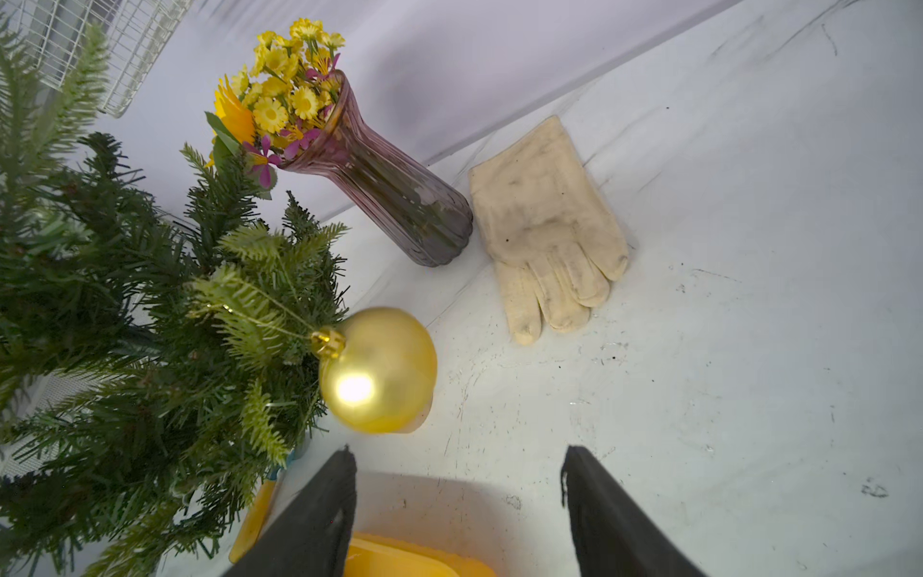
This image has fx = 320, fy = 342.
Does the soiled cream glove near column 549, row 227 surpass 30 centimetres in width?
No.

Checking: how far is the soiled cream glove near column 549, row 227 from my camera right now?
35 centimetres.

